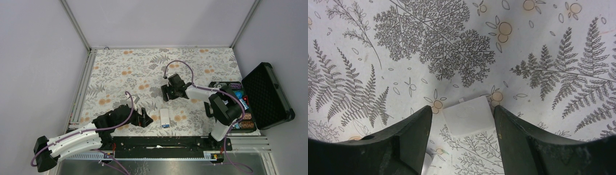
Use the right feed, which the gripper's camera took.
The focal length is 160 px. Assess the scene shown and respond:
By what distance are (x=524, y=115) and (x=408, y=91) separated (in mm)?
120

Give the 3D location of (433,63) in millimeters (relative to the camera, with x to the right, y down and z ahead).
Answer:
(-29, -25, 151)

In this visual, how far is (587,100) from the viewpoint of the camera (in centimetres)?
13.4

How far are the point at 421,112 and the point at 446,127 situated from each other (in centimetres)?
5.7

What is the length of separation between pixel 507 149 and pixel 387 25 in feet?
0.494

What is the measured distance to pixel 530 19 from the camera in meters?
0.125

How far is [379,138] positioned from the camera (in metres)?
0.071

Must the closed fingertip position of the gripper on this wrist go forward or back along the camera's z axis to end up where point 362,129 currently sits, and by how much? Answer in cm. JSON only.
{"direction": "forward", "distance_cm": 4.6}

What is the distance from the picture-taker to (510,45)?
0.133m

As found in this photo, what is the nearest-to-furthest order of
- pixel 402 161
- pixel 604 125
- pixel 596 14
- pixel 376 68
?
1. pixel 402 161
2. pixel 596 14
3. pixel 604 125
4. pixel 376 68

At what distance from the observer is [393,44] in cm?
15.4

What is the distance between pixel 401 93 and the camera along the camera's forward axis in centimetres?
16.8

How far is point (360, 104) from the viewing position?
0.603 ft

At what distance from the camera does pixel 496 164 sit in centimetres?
17.1

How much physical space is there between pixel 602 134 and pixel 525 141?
0.389 ft

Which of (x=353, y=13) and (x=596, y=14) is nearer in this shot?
(x=596, y=14)

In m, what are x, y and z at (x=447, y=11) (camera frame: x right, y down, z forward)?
(-0.014, -0.067, 0.135)

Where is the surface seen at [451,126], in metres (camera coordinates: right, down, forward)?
(-0.012, 0.038, 0.164)

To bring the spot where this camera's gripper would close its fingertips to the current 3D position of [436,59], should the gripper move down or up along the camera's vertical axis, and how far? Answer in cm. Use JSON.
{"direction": "up", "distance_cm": 4.7}

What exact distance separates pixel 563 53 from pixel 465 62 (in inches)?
3.23

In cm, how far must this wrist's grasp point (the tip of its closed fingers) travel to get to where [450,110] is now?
1.6

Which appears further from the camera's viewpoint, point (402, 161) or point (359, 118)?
point (359, 118)

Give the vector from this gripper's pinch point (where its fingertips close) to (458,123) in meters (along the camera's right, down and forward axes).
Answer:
(-0.004, 0.017, 0.012)

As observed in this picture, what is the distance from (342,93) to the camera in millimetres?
185

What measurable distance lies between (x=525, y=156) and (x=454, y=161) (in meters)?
0.126

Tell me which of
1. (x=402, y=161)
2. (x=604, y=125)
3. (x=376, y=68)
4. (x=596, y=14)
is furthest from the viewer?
(x=376, y=68)

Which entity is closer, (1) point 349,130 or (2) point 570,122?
(2) point 570,122
